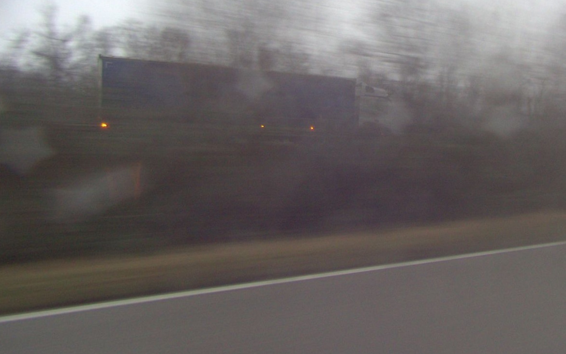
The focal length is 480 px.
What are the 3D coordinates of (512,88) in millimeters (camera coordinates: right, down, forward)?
(6430, -2384, 12516)

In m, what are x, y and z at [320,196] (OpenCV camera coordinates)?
(0.78, 0.38, 9.68)

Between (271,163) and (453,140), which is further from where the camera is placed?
(453,140)

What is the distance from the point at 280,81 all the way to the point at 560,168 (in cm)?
814

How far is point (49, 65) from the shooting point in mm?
22646

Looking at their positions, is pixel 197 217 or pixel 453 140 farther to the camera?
pixel 453 140

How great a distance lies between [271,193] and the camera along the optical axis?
9.68 meters

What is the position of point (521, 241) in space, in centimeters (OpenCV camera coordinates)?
(363, 96, 689)

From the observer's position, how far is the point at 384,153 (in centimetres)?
1074

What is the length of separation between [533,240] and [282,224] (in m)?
5.01

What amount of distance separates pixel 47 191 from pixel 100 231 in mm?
1756

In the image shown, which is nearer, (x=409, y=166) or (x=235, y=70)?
(x=409, y=166)

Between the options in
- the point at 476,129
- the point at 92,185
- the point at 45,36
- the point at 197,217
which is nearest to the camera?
the point at 92,185

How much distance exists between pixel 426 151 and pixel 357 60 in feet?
11.2

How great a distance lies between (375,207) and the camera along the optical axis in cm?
1042

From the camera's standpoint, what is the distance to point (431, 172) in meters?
11.1

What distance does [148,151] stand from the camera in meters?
8.60

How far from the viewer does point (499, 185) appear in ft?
43.7

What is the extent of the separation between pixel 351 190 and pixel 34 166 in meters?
6.15

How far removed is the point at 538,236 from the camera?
7.24 m

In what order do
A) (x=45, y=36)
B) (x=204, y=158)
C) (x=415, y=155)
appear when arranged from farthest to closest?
(x=45, y=36)
(x=415, y=155)
(x=204, y=158)

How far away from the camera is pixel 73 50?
22.7 meters

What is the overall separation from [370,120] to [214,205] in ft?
13.8
